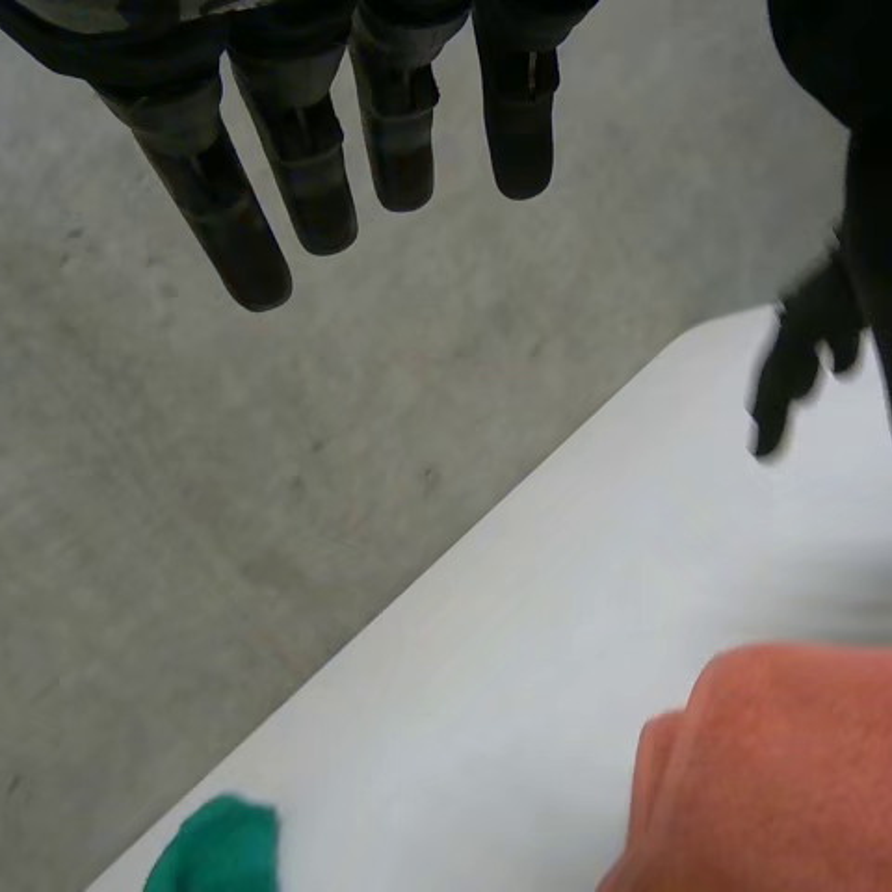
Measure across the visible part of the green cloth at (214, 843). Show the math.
Real span ≈ 6.3 cm
Edges: (170, 843), (277, 843)
Span in pixels = 277 - 170 = 107 px
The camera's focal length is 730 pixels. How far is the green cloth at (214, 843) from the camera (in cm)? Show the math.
Depth = focal length * real span / span in pixels = 730 * 6.3 / 107 = 43.0 cm
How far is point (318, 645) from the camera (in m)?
0.69
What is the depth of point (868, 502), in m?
0.44
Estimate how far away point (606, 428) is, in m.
0.83
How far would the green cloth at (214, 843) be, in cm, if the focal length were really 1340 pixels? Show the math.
Depth = focal length * real span / span in pixels = 1340 * 6.3 / 107 = 78.9 cm
